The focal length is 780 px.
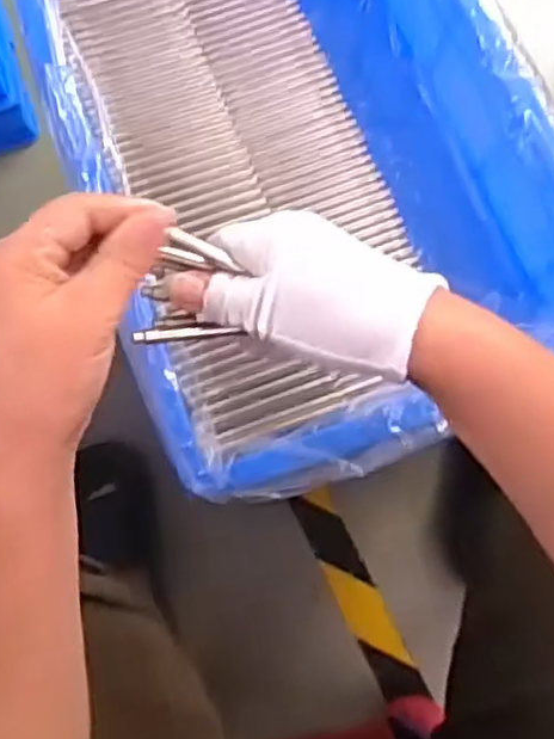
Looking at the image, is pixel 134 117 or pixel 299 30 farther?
pixel 299 30

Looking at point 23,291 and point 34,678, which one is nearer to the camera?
point 23,291

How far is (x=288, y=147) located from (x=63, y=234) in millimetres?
296

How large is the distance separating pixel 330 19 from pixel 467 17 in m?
0.149

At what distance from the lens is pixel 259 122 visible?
0.583 m

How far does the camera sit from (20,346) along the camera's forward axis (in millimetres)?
314

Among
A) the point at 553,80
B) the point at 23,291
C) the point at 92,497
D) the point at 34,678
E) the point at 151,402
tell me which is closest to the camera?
the point at 23,291

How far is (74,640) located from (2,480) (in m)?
0.096

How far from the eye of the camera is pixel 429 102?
1.964ft

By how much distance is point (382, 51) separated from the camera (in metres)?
0.620

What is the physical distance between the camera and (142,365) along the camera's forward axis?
0.462 metres

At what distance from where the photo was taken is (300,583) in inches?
33.87

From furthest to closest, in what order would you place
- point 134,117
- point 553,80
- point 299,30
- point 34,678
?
point 553,80 > point 299,30 > point 134,117 > point 34,678

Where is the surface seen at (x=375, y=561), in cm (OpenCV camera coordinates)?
(10.0, 19.3, 86.4)

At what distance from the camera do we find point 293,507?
0.870 metres

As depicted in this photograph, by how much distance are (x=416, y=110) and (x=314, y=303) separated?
13.56 inches

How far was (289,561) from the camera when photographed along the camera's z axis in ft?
2.827

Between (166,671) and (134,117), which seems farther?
(134,117)

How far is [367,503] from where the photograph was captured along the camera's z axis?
86.7 cm

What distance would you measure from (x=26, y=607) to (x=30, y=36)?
376 mm

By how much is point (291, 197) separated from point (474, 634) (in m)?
0.314

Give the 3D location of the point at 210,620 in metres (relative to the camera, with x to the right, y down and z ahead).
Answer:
(-0.069, 0.247, 0.843)

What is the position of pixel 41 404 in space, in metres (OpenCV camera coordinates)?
(-0.094, 0.013, 0.314)
